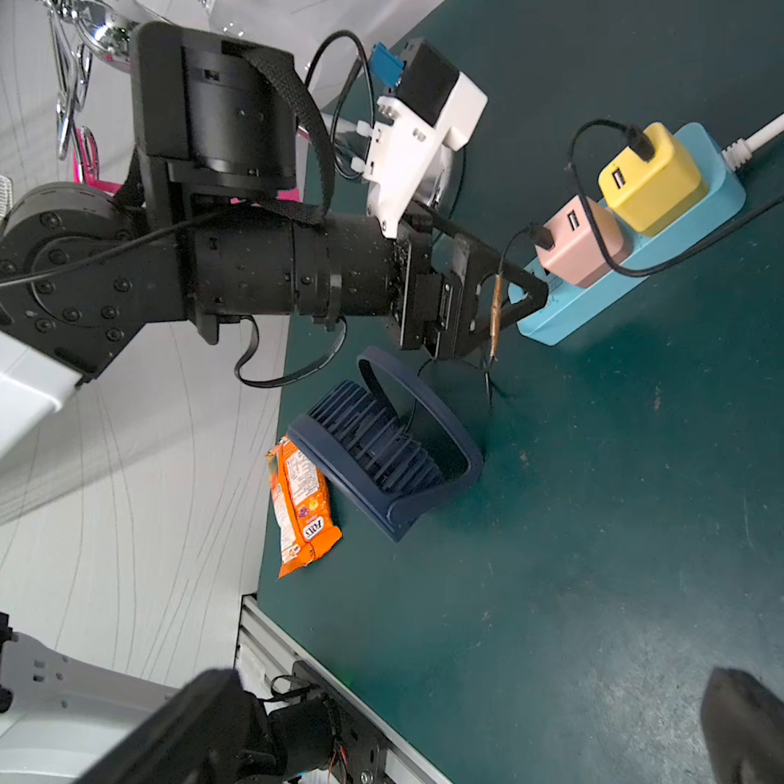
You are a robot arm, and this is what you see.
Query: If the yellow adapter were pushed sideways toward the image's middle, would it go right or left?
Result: left
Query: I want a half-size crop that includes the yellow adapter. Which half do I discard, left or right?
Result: left
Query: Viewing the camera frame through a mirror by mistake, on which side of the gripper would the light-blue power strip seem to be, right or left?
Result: left
